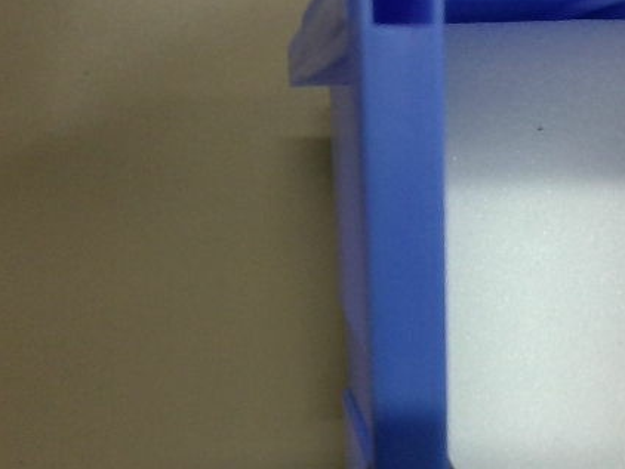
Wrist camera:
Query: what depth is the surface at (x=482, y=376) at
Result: 8.7 inches
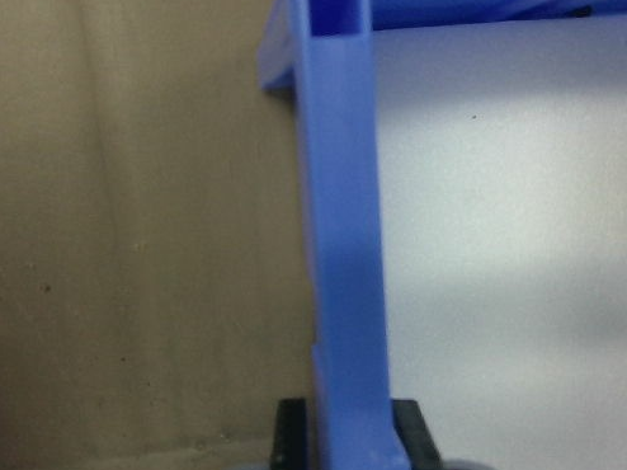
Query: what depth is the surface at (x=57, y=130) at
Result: 8.4 inches
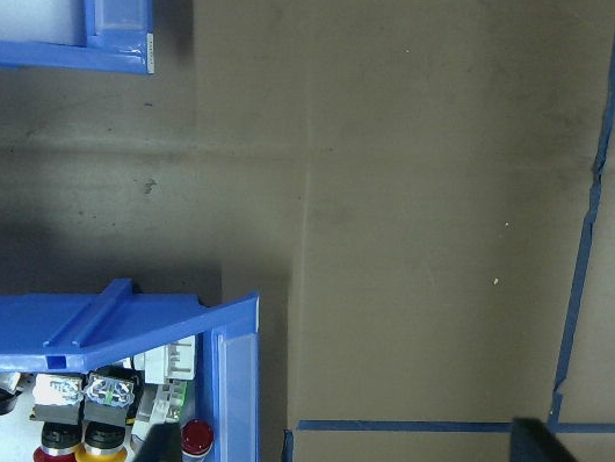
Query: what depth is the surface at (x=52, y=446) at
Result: 15.7 inches
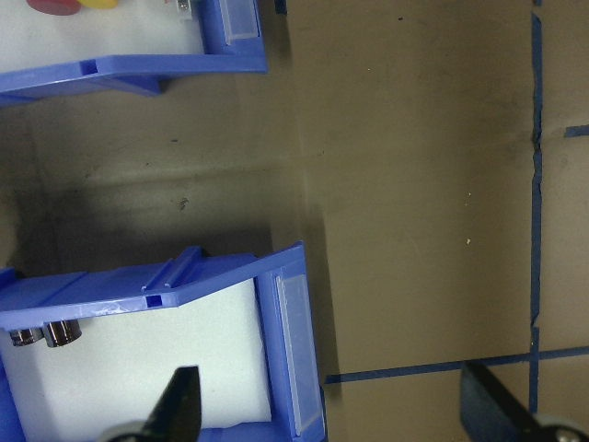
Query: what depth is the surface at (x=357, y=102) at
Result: 16.1 inches
